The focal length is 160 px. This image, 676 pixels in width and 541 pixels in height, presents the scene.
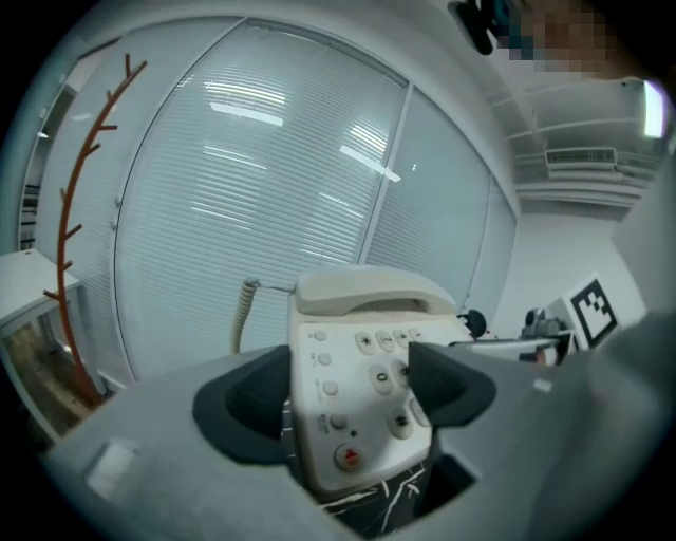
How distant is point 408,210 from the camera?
70.2cm

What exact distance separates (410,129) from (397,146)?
15.6 centimetres

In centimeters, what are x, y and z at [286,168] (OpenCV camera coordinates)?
(-18.6, -35.1, 48.0)

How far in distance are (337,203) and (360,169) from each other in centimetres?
17.7

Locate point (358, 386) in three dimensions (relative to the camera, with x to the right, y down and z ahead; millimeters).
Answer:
(10, 64, 77)

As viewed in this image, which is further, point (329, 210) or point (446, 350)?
point (329, 210)

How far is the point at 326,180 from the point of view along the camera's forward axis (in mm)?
539

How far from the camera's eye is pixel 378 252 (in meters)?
0.693

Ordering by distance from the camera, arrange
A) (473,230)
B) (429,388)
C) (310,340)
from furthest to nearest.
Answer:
(473,230)
(310,340)
(429,388)

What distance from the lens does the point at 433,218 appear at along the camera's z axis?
779 millimetres

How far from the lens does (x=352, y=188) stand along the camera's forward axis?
0.581 m

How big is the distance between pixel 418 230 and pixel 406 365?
2.604ft

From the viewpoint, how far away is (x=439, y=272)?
0.902m

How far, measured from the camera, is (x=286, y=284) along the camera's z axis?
577 mm

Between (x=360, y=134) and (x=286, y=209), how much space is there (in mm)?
439

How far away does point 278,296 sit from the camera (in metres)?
0.575

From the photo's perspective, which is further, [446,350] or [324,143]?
[324,143]

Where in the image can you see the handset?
(369,292)
